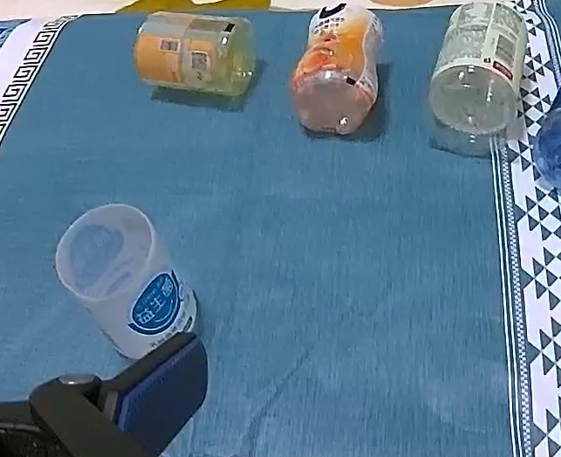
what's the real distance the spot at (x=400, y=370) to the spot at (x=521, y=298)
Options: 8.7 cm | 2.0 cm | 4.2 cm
8.7 cm
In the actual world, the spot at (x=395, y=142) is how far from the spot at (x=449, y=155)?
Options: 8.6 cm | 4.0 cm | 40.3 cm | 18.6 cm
4.0 cm
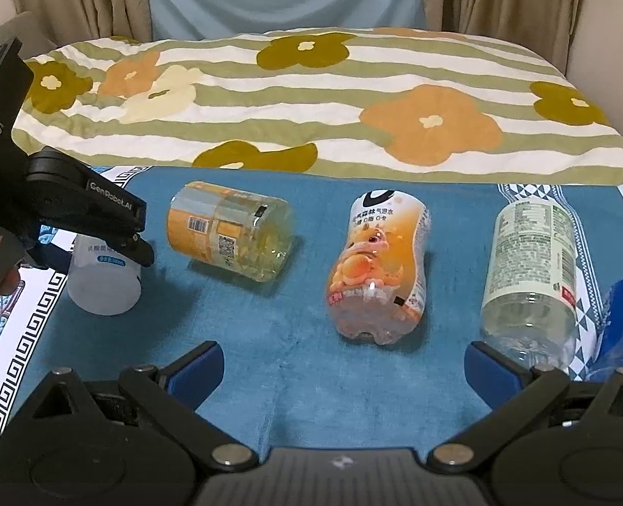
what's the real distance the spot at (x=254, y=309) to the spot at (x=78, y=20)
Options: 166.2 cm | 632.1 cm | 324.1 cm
166.2 cm
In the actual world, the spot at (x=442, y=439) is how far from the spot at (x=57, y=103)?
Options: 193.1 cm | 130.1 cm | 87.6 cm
130.1 cm
